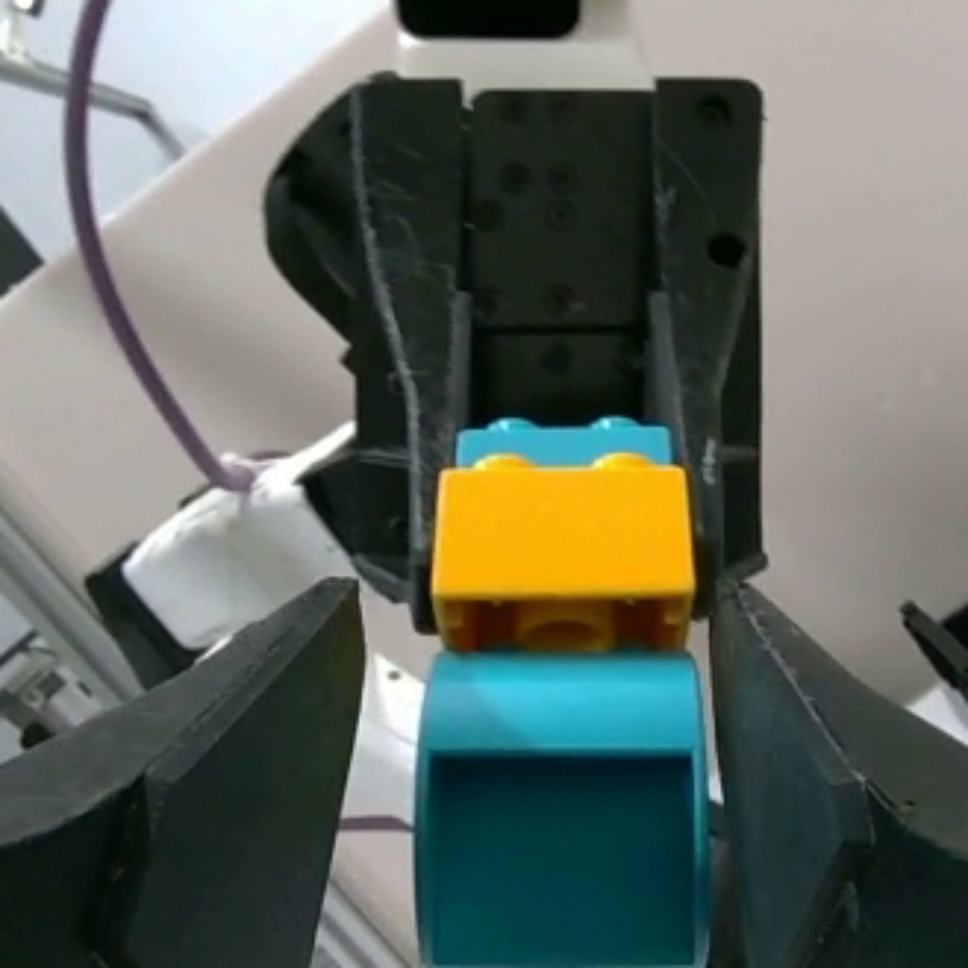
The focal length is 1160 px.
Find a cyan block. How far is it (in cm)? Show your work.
Position in the image: (560, 810)
Opposite edges: (416, 840), (707, 840)
Size in pixels = 707 − 416 = 291 px
True size ≈ 3.2 cm
Depth = focal length × true size / size in pixels = 1160 × 3.2 / 291 = 12.8 cm
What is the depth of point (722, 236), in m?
0.22
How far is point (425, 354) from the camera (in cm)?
19.9
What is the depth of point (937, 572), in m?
0.78
